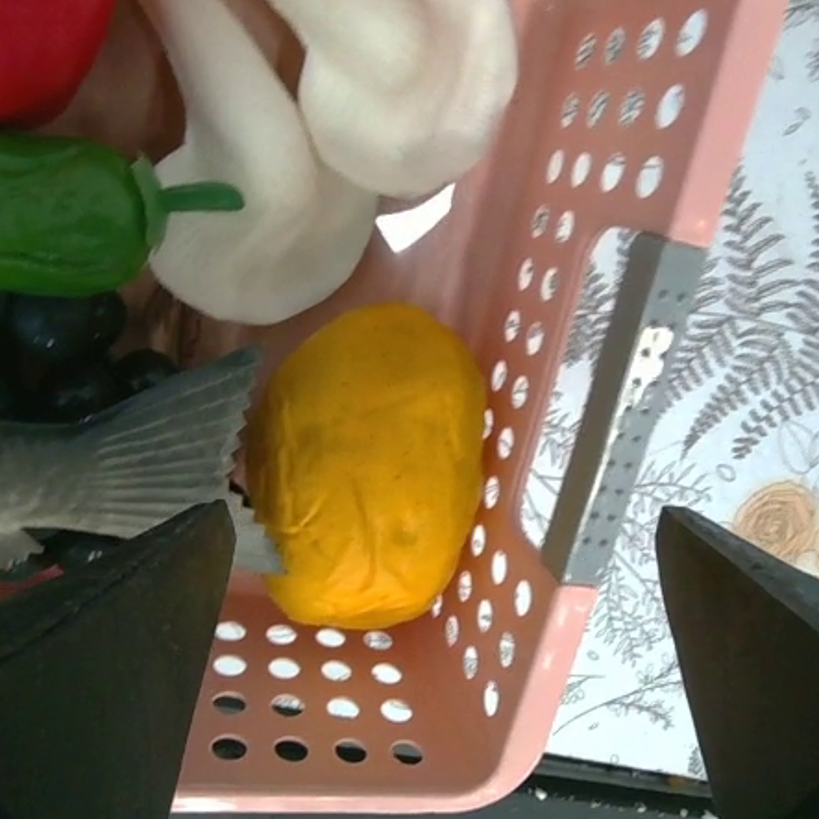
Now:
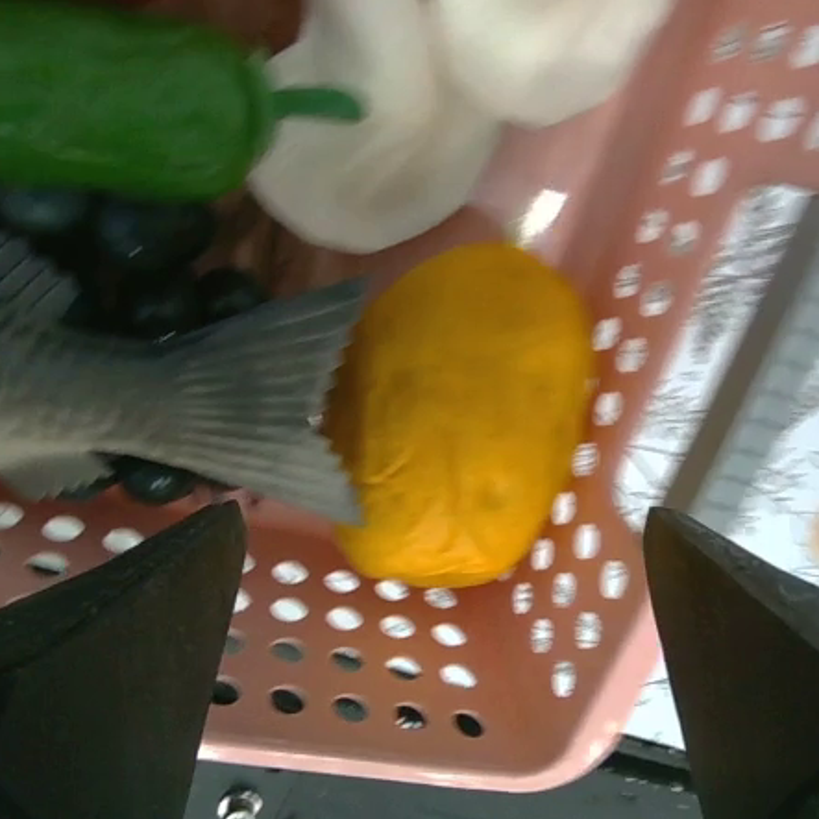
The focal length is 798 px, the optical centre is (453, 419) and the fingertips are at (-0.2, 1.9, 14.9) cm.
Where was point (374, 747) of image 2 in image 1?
[316, 783]
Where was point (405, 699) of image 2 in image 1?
[346, 736]
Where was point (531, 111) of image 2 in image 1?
[403, 185]
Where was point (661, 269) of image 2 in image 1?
[535, 312]
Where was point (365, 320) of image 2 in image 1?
[267, 384]
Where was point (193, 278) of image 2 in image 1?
[110, 362]
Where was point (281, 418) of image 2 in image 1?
[196, 480]
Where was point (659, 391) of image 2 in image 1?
[548, 421]
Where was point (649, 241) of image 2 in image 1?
[524, 288]
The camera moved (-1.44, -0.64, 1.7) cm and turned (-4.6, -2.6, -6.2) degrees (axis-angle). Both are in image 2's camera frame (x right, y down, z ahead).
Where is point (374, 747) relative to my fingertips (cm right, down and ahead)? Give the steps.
In image 1: (316, 783)
Lens distortion: small
With the camera's turn undone = (316, 783) rotated by (4.6, 2.6, 6.2) degrees = (323, 692)
Disparity in y = 692 - 747 = -55 px
Pixels from centre = 692 - 419 = 273 px
Depth = (focal length · move down - pixels from centre · move ahead) / disparity = (798 · (-0.64) - 273 · 1.7) / (-55) = (-510.72 - 464.1) / (-55) = -974.82 / (-55) = 17.7 cm
Right of the camera = (x - centre x) · depth / focal length = (374 - 453) · 17.7 / 798 = -1.8 cm
Down from the camera = (y - centre y) · depth / focal length = (747 - 419) · 17.7 / 798 = 7.3 cm
Offset = (right, down, depth) - fingertips = (-1.8, 7.3, 17.7) - (-0.2, 1.9, 14.9) = (-1.6, 5.4, 2.8) cm
Is that point where the fingertips would close? no
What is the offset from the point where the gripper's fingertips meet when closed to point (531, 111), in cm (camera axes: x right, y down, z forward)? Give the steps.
In image 1: (403, 185)
Lens distortion: small
With the camera's turn undone = (403, 185) rotated by (4.6, 2.6, 6.2) degrees = (468, 112)
Disparity in x = 468 - 531 = -63 px
Pixels from centre = 468 - 453 = 15 px
Depth = (focal length · move right - pixels from centre · move ahead) / disparity = (798 · (-1.44) - 15 · 1.7) / (-63) = (-1149.12 - 25.5) / (-63) = -1174.62 / (-63) = 18.6 cm
Right of the camera = (x - centre x) · depth / focal length = (531 - 453) · 18.6 / 798 = 1.8 cm
Down from the camera = (y - centre y) · depth / focal length = (111 - 419) · 18.6 / 798 = -7.2 cm
Offset = (right, down, depth) - fingertips = (1.8, -7.2, 18.6) - (-0.2, 1.9, 14.9) = (2.0, -9.1, 3.7) cm
Is that point where the fingertips would close? no
